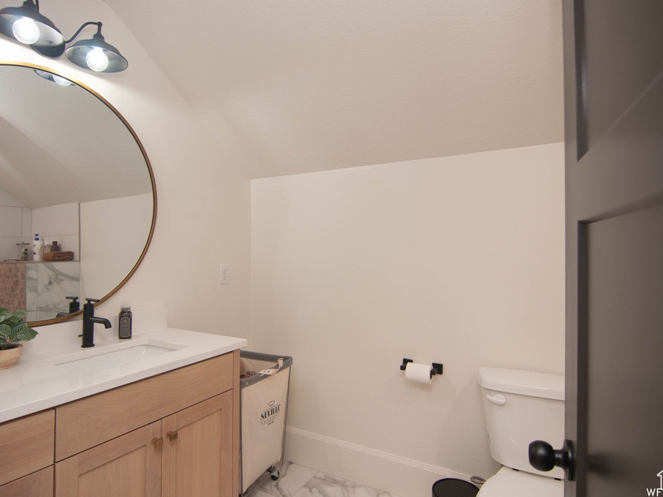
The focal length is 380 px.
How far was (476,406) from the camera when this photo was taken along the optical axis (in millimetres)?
1858

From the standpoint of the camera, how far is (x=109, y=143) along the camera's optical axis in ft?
5.44

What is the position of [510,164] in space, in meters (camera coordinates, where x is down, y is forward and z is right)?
(-0.39, 1.80, 0.82)

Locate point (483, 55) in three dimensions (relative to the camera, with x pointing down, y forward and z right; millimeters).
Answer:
(-741, 1489, 580)

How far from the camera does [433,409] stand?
1.95m

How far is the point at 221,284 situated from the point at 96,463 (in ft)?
4.05

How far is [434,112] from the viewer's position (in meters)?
1.74

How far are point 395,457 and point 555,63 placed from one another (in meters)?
1.95

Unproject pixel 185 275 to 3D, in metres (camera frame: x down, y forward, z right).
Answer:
(0.14, 1.98, -0.77)

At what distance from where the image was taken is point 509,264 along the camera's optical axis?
180 cm

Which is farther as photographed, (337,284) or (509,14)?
(337,284)

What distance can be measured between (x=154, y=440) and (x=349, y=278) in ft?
4.13

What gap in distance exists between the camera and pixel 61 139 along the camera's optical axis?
1.49m

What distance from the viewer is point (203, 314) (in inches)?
82.3

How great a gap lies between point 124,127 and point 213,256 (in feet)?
2.62

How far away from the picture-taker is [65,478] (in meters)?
0.99

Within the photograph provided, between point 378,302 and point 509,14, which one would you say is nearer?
point 509,14

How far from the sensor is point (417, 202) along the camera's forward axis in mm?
1996

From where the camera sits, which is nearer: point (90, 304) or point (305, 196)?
point (90, 304)

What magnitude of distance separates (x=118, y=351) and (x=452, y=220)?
163cm

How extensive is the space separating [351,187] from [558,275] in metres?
1.09

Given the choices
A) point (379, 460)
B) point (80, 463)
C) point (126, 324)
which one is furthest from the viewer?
point (379, 460)

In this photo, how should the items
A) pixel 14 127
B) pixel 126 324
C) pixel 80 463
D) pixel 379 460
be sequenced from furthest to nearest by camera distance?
pixel 379 460 > pixel 126 324 > pixel 14 127 > pixel 80 463
